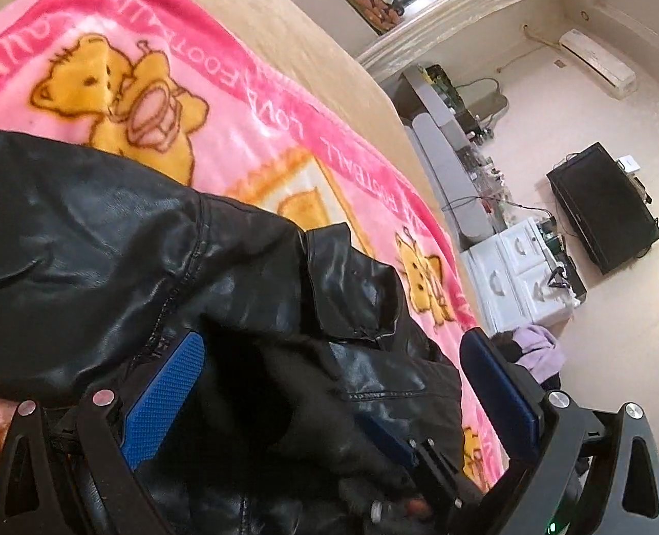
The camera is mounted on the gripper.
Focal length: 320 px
i need the depth for the pink teddy-bear blanket near x=238, y=89
A rough figure will do.
Answer: 0.4 m
Tell me the distance between the camera and pixel x=418, y=96. A rough figure will do.
Answer: 2.3 m
What's the range from the camera to pixel x=440, y=116? A rough figure will do.
Answer: 2.1 m
Kindly provide the distance between pixel x=359, y=248 and the pink teddy-bear blanket near x=238, y=89. A rough figure will do.
Answer: 0.3 m
The black leather jacket near x=75, y=248: more than 0.08 m from the lens or not?
Answer: yes
How far apart are pixel x=228, y=355 and pixel x=592, y=342 in real space, point to point? A rough figure will do.
Answer: 1.9 m
